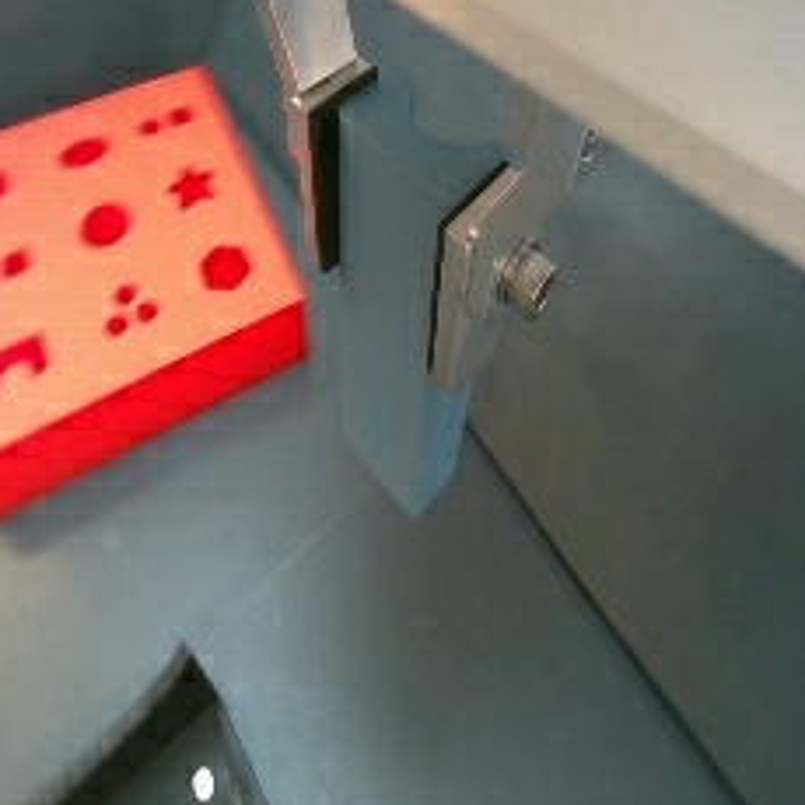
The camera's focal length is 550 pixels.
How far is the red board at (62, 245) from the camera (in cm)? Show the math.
True size ≈ 23.2 cm
Edge pixels: (12, 130), (146, 438)
Apparent size = √((146 - 12)² + (438 - 130)²) = 336 px
Depth = focal length × true size / apparent size = 550 × 23.2 / 336 = 38.0 cm
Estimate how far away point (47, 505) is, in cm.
35.4
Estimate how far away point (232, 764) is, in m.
0.290
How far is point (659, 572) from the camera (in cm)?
31.3
